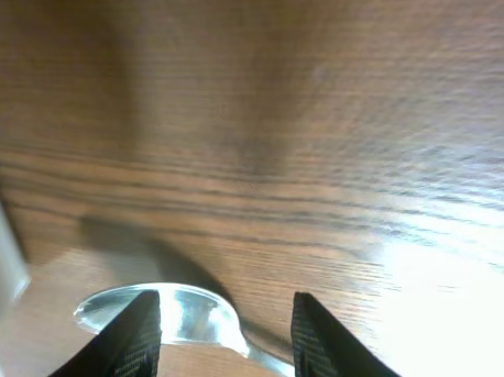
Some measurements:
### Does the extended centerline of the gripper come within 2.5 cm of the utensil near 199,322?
no

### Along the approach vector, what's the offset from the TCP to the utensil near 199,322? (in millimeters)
approximately 39 mm

